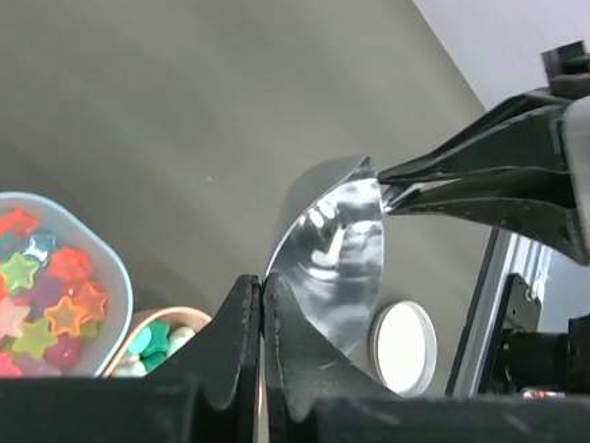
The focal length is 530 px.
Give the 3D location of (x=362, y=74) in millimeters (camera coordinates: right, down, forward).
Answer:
(64, -139, 507)

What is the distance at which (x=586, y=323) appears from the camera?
0.52m

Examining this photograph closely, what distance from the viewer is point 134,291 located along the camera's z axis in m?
0.32

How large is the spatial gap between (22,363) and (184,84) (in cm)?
21.1

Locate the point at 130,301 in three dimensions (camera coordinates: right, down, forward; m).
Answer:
(-0.088, 0.043, 0.276)

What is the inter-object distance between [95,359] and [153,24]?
0.23 metres

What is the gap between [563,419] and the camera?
0.111ft

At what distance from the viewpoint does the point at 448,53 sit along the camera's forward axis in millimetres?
667

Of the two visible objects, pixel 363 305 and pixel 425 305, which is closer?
pixel 363 305

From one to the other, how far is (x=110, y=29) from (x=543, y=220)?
28.1 centimetres

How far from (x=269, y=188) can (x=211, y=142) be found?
0.06 m

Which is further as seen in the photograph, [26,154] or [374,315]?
[374,315]

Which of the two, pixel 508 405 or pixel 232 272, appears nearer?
pixel 508 405

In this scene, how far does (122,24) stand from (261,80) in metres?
0.12

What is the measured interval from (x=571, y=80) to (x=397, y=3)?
1.388 feet

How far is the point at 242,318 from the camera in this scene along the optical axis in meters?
0.11

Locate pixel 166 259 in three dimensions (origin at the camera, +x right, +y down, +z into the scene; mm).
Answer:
(-84, 25, 342)

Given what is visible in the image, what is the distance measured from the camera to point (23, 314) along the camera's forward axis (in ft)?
0.86

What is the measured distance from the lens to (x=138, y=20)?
0.35 m

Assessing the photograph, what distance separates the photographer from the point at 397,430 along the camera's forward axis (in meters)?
0.03

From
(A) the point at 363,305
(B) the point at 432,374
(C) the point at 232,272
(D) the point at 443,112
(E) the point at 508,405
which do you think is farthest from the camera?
(D) the point at 443,112

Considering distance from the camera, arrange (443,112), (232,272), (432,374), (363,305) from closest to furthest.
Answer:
(363,305)
(232,272)
(432,374)
(443,112)

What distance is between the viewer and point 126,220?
0.33 meters
